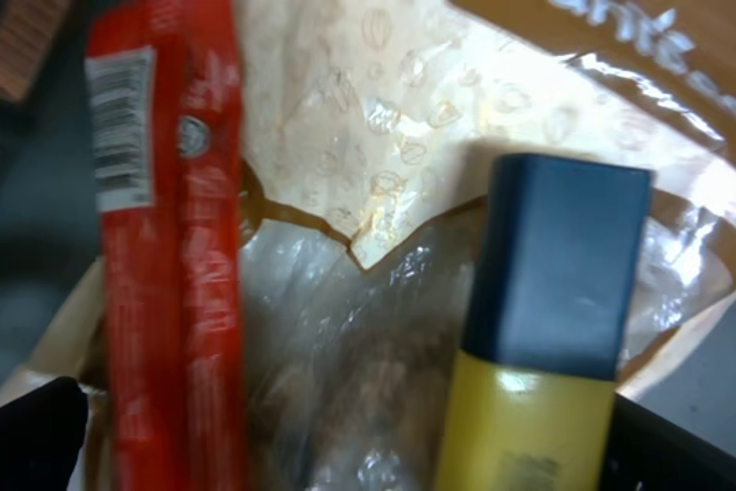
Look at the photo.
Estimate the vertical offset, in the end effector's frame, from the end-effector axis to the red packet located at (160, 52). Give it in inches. Up by 2.7 inches
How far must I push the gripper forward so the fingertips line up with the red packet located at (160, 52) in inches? 0.4 inches
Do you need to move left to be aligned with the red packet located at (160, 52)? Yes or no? Yes
